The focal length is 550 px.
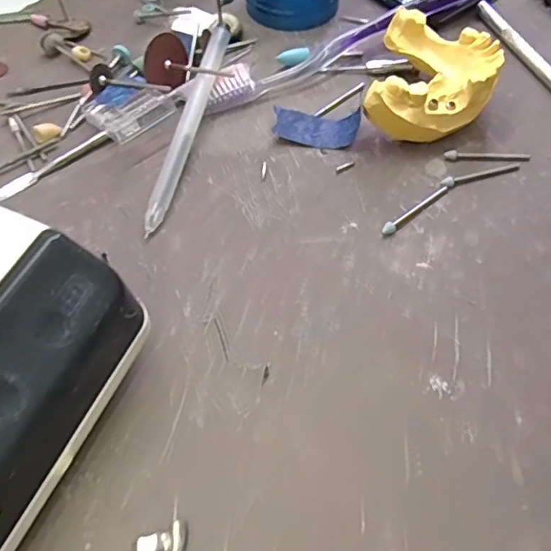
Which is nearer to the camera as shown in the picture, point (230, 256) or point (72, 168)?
point (230, 256)

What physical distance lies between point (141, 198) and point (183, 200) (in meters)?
0.021

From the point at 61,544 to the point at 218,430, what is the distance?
61 millimetres

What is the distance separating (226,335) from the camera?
0.731ft

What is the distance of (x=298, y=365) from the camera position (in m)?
0.216

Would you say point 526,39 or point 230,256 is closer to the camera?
point 230,256

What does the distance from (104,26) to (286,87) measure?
0.408 feet

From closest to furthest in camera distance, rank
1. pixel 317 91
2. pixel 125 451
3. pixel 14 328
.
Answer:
pixel 14 328 → pixel 125 451 → pixel 317 91

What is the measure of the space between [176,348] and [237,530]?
0.070 metres

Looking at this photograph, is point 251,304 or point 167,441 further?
point 251,304

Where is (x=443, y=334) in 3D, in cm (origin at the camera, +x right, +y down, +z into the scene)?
(6.8, 2.4, 22.1)

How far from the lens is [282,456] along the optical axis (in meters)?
0.200

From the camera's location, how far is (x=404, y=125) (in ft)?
0.831

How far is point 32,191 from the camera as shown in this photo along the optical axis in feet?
0.872

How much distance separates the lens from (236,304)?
230mm

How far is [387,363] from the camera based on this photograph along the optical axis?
0.705ft

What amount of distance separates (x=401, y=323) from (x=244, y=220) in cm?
8.4

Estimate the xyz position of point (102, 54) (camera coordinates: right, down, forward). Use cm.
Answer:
(-10.1, -12.9, 31.6)

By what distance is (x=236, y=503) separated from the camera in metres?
0.193

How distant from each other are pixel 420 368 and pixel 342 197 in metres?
0.088

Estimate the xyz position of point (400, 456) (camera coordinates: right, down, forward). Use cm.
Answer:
(4.5, 6.4, 19.9)

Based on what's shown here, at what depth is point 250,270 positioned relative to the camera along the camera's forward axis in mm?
238

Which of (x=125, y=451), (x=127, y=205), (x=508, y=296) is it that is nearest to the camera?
(x=125, y=451)
